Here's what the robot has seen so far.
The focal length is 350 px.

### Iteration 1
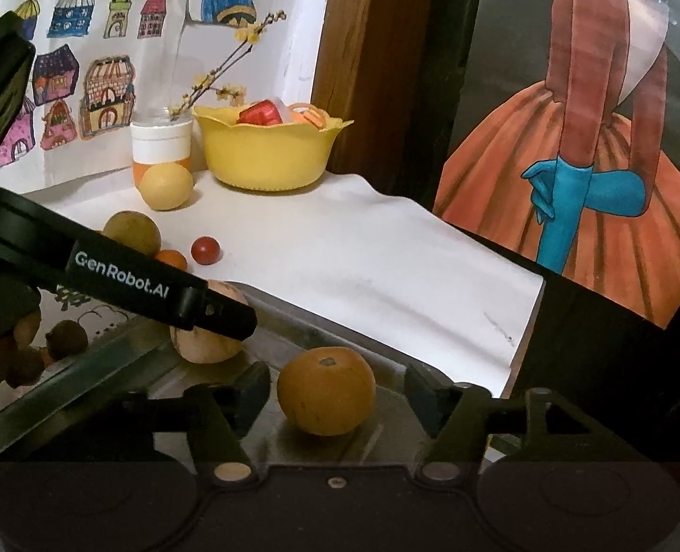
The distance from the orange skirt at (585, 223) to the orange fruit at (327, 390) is 63.9 centimeters.
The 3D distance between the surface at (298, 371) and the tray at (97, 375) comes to 12.3 centimeters.

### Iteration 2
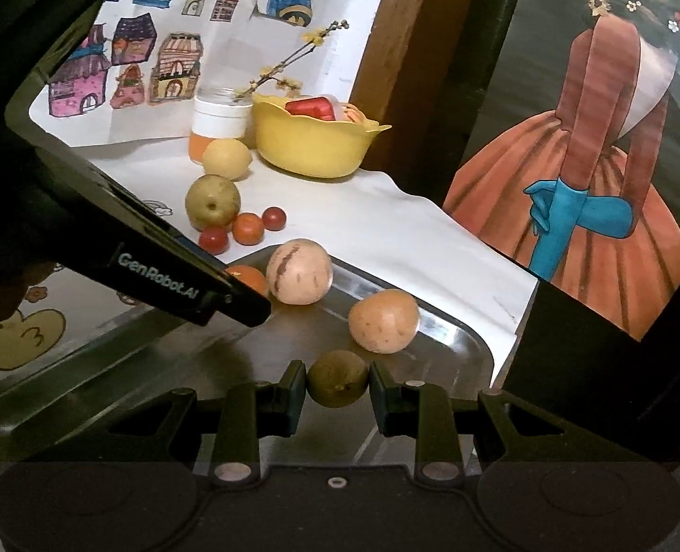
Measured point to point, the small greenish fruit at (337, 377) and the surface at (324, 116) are 40.7 centimeters apart.
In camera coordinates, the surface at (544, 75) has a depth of 56.2 centimeters.

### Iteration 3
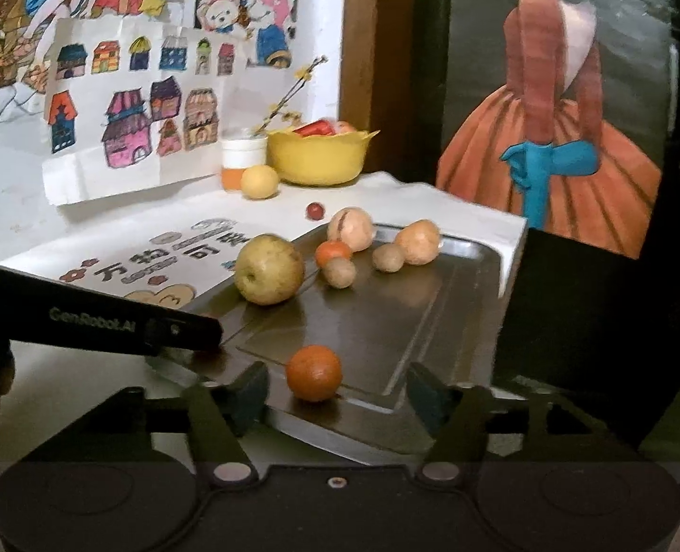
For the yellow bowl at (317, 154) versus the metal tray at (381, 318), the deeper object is the yellow bowl.
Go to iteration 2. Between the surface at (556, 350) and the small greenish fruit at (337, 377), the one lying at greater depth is the surface at (556, 350).
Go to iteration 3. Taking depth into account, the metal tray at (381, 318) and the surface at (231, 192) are 42.6 centimeters apart.

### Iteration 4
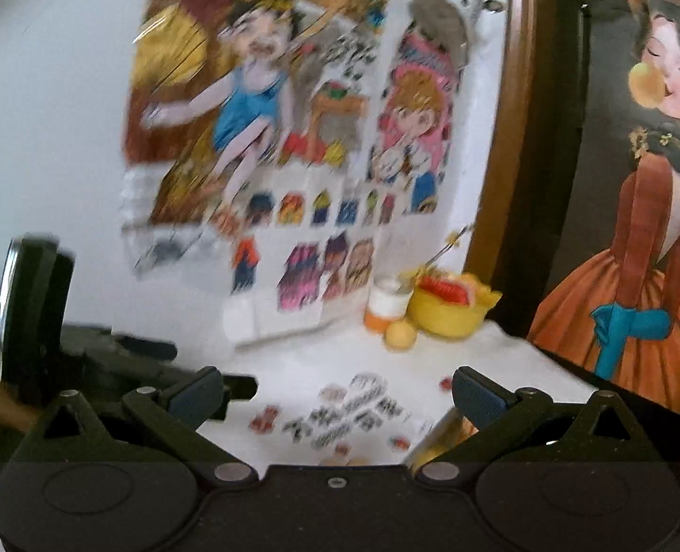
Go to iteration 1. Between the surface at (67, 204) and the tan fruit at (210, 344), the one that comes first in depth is the tan fruit at (210, 344).

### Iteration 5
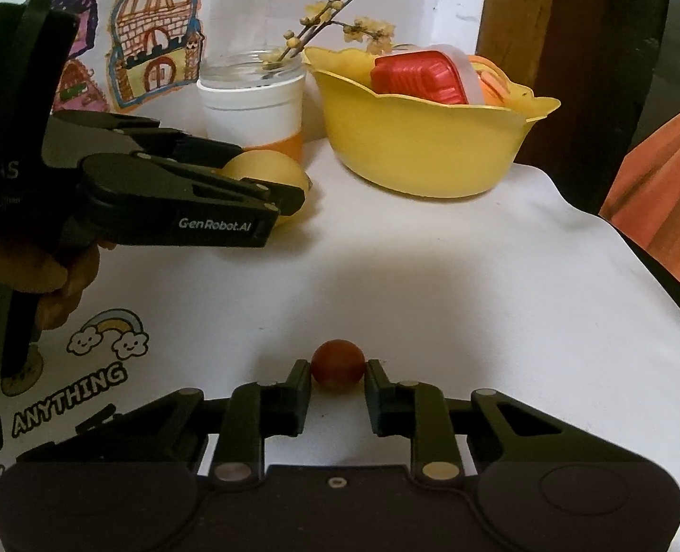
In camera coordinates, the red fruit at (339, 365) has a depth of 13.3 centimeters.
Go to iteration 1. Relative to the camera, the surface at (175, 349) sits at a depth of 20.1 centimeters.
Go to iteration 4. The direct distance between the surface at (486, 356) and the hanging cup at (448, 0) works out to 70.7 centimeters.
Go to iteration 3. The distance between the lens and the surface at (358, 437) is 15.6 centimeters.
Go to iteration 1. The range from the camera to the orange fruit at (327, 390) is 15.1 centimeters.
